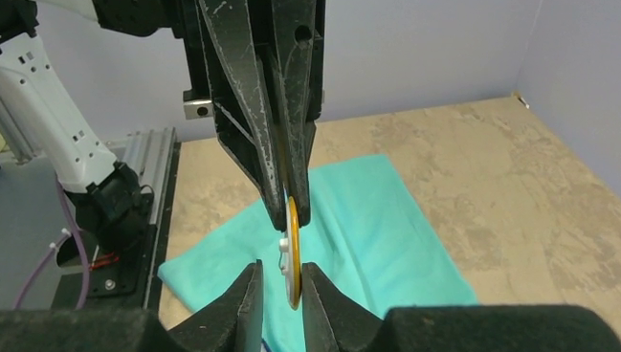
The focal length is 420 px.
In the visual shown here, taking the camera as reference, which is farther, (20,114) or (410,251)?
(410,251)

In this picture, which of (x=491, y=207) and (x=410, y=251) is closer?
(x=410, y=251)

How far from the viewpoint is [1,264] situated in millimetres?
619

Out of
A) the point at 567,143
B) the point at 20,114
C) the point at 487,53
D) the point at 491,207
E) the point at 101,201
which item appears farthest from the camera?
the point at 487,53

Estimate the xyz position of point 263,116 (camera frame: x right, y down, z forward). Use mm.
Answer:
(-20, -25, 175)

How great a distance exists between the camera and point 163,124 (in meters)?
0.853

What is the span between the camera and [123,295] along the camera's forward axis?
57.0 centimetres

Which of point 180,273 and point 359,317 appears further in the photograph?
point 180,273

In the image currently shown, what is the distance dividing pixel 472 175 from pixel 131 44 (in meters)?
0.644

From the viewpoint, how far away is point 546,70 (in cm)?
80.1

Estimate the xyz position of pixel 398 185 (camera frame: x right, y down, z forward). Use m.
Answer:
(0.146, 0.015, 0.706)

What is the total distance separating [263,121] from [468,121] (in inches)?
29.05

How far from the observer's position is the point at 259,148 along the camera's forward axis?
0.175m

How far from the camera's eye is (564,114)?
0.771m

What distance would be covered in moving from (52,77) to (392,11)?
57.3cm

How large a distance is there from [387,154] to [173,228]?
0.396m

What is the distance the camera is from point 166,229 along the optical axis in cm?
66.6

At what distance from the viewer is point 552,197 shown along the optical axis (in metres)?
0.671

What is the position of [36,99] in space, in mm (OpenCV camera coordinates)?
(-310, -86, 448)

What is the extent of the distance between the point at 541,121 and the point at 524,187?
7.88 inches

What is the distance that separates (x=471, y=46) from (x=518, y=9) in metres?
0.102

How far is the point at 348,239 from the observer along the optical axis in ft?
2.055

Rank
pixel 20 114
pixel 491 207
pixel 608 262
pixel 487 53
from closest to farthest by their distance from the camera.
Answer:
1. pixel 20 114
2. pixel 608 262
3. pixel 491 207
4. pixel 487 53
